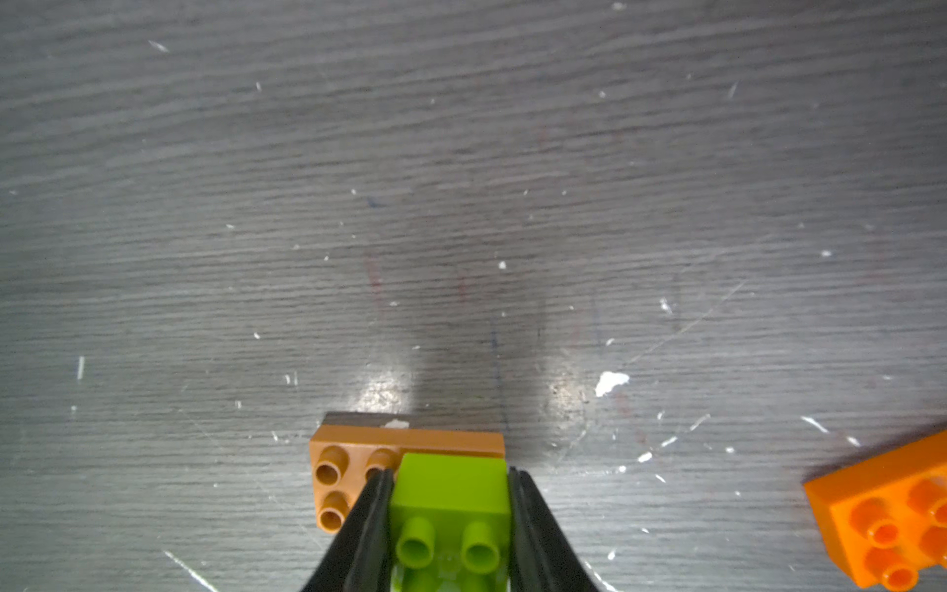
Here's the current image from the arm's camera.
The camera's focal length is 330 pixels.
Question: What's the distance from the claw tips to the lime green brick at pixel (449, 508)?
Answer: 1.8 cm, roughly.

